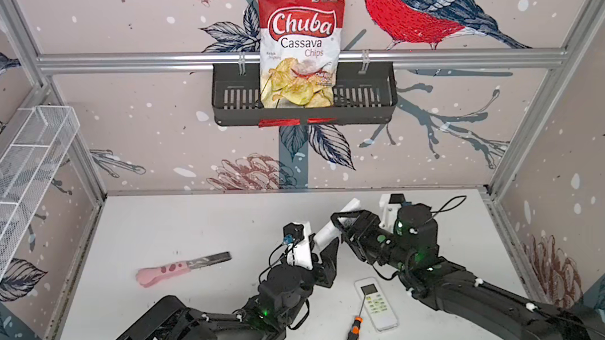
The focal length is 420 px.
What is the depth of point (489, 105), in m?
1.069
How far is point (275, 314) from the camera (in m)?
0.706
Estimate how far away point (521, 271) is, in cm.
107.6
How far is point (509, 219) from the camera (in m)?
1.223
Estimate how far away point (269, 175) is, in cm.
124.9
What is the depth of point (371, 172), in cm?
123.4
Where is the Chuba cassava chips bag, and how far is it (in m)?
(301, 28), 0.841 m
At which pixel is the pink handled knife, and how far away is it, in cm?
(154, 274), 102.3 cm
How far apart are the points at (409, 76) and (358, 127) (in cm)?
18.3
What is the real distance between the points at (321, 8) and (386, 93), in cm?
23.6
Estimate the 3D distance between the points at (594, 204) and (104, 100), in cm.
115.8
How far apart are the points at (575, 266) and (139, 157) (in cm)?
113.6
